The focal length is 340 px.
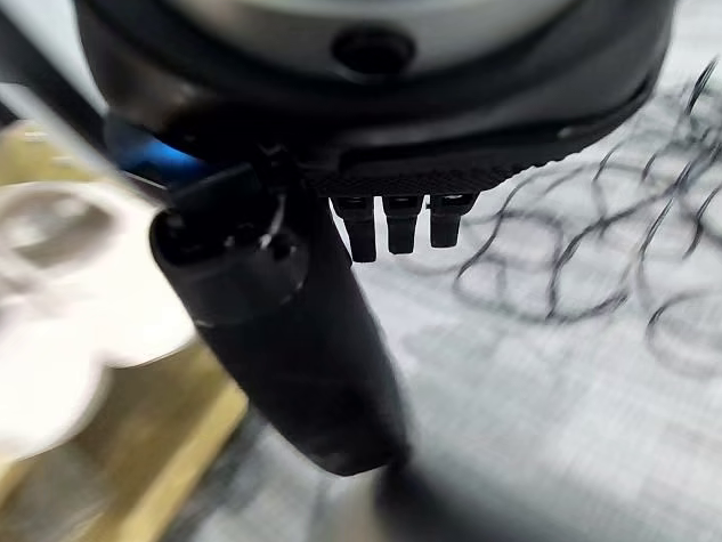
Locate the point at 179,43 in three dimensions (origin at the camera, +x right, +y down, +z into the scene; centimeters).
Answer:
(-2.3, -2.8, 4.4)

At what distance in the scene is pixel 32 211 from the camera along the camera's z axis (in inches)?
10.58

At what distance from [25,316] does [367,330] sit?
0.930 ft

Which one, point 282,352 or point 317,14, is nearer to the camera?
point 317,14

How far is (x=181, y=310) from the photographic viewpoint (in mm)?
235

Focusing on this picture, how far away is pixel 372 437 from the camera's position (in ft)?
0.280

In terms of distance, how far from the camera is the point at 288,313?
2.52 inches

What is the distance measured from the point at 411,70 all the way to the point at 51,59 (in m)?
0.263

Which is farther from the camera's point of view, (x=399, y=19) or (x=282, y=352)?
(x=282, y=352)

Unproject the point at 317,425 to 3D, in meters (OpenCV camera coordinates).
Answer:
(-0.010, 0.036, 0.079)

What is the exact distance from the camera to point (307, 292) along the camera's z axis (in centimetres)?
6.5

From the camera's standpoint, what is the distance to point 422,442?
415 millimetres

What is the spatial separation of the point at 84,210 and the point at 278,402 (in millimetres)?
293

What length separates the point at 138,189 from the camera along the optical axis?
0.253 meters

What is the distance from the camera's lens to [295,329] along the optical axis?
0.217ft

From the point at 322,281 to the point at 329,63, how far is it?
0.118ft

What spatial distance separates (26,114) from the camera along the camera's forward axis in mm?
194

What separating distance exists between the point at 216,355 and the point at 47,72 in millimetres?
237

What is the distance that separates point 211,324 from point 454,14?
2.33 inches

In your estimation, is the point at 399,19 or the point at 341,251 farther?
the point at 341,251

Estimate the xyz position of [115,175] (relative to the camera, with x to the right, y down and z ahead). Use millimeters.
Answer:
(-158, -62, 225)
